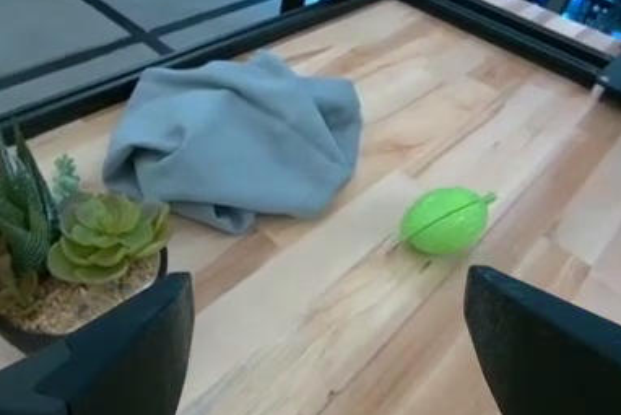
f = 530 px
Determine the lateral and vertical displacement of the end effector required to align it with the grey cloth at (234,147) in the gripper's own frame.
4.4 cm to the left and 4.1 cm down
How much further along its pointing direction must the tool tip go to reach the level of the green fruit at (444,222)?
Around 26.2 cm
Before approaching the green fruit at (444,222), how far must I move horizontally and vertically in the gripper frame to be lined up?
11.1 cm to the right and 9.1 cm down
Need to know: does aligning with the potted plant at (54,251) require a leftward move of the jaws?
Yep
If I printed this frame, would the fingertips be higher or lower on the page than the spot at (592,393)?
Higher
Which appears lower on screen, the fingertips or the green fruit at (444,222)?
The fingertips
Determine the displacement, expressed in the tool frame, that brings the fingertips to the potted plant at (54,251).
12.8 cm to the left, 6.3 cm down and 15.3 cm forward
